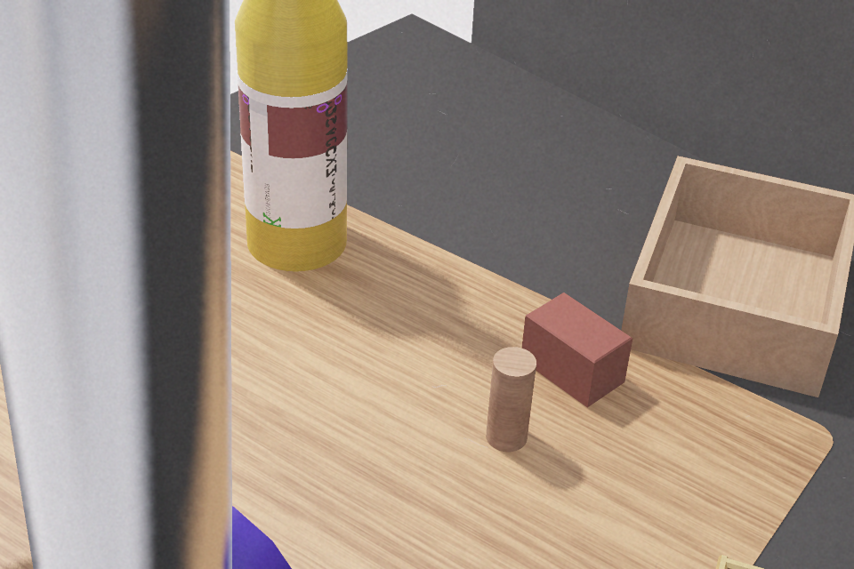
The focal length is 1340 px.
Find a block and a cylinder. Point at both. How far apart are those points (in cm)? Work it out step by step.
Block: at (576, 348), depth ≈ 87.5 cm
Cylinder: at (511, 398), depth ≈ 82.9 cm
Offset across the image ≈ 5.4 cm
Depth offset = 87.5 - 82.9 = 4.6 cm
Distance = √(offset across the image² + depth offset²) = √(5.4² + 4.6²) = 7.1 cm
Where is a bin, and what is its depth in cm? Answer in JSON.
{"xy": [744, 263], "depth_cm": 101.7}
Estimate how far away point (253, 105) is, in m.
0.913
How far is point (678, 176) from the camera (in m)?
1.009
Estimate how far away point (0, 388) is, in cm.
88.5
